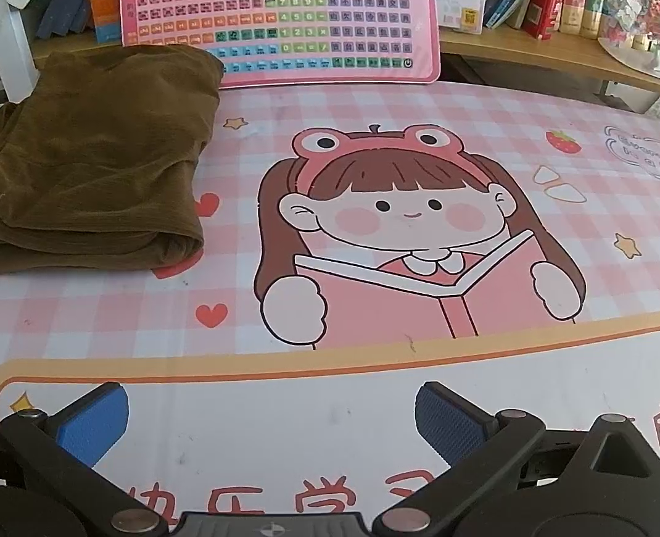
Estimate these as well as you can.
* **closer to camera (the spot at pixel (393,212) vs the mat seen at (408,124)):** spot at pixel (393,212)
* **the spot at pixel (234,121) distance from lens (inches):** 15
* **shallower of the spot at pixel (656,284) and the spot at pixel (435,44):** spot at pixel (656,284)
